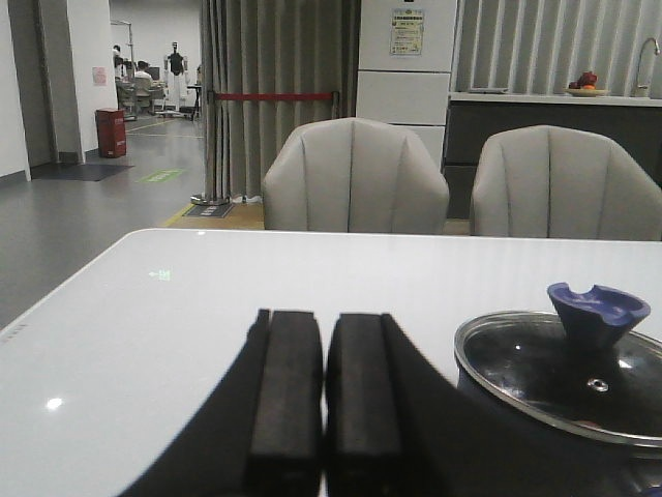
From the viewpoint of this photo, point (x=258, y=421) is 81 millimeters away.
Taking point (x=362, y=464) as the reference, point (x=631, y=234) is farther away by 1202 millimeters.
The distance between the lens and point (x=408, y=318) is 608 millimeters.
The depth at point (x=171, y=271) is 706 millimeters.
When point (x=582, y=432) and point (x=512, y=223) are compared by camera distance, the farther is point (x=512, y=223).
The 3D distance between point (x=512, y=223) and point (x=258, y=421) comes to 1367 millimeters.
Point (x=408, y=318) lies at a distance from point (x=631, y=234) of about 944 millimeters.
